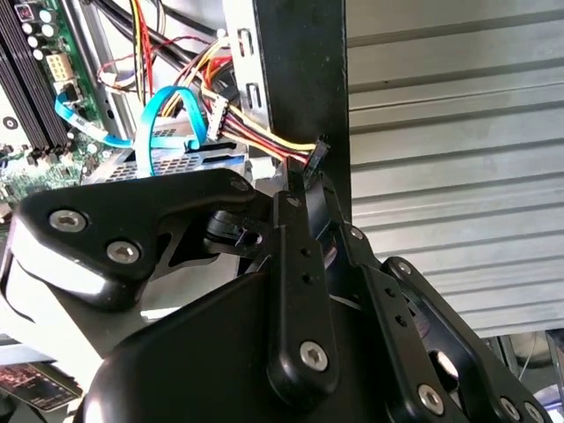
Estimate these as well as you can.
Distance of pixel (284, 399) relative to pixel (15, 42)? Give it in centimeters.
34.0 cm
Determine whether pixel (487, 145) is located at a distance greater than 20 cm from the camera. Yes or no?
Yes
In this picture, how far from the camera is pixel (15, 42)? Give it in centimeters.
27.2 cm
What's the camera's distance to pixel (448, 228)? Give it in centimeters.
41.0 cm
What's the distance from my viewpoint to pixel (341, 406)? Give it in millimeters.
66 mm
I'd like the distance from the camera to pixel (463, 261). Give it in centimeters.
43.6 cm
